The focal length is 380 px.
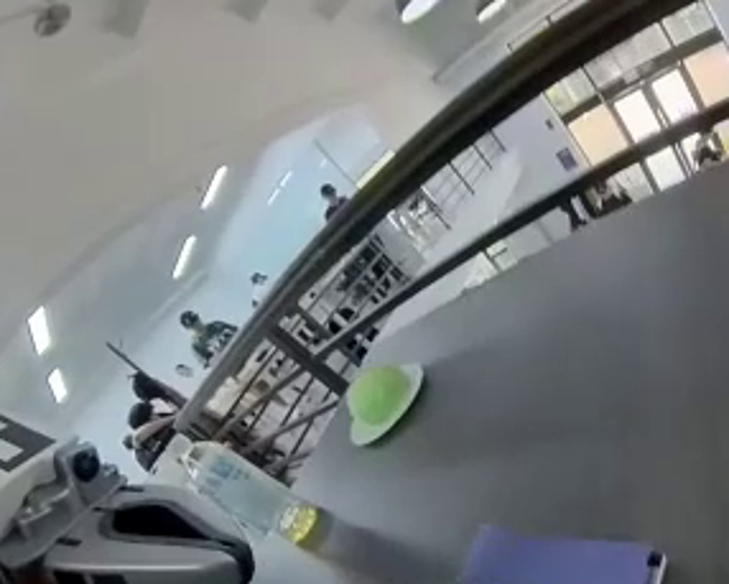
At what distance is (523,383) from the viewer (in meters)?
0.35

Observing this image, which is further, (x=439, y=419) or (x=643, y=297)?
(x=439, y=419)

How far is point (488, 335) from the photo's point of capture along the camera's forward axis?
0.48 metres

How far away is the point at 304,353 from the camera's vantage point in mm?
1180

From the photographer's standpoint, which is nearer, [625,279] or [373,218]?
[625,279]

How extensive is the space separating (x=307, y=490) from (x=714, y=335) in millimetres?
586

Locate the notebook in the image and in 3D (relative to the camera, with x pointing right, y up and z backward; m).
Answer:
(584, 572), at (0.118, -0.153, -0.151)

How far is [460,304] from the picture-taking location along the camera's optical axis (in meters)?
0.64

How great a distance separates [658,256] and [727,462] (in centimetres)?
25.9

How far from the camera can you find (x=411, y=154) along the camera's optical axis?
68.2 cm

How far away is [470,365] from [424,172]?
378mm

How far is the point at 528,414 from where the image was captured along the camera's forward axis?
0.31 metres

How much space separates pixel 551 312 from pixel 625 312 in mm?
104

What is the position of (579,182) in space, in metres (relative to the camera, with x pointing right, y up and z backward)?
(0.335, 0.197, -0.580)

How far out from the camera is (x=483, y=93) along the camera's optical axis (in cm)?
57.6

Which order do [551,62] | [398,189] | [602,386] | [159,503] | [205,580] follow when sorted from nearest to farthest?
[205,580] < [159,503] < [602,386] < [551,62] < [398,189]

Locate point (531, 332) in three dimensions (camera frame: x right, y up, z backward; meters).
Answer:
(0.186, -0.040, -0.409)

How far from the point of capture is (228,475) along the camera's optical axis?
1.493 ft
